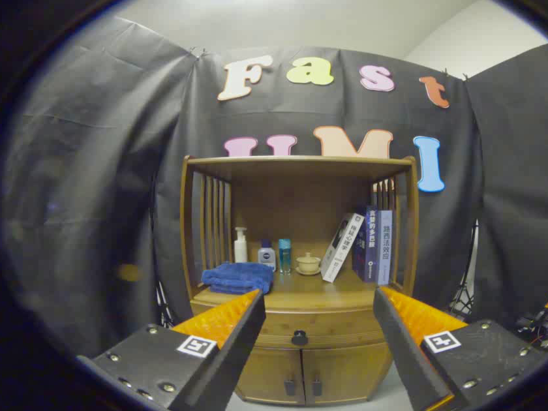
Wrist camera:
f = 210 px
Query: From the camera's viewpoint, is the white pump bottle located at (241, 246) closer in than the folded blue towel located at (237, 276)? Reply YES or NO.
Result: NO.
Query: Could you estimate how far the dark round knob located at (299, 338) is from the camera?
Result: 393 millimeters.
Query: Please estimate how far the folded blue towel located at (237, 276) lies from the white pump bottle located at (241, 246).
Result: 221 millimeters.
